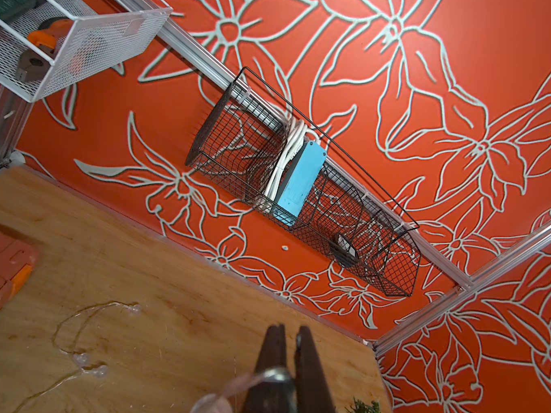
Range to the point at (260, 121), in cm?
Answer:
about 53.0 cm
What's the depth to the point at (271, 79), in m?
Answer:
about 0.518 m
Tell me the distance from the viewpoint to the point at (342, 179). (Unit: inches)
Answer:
about 24.3 in
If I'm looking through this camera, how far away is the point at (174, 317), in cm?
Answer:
about 58.6 cm
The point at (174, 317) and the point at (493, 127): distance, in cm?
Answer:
about 80.2 cm
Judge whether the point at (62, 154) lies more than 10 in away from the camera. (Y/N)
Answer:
Y
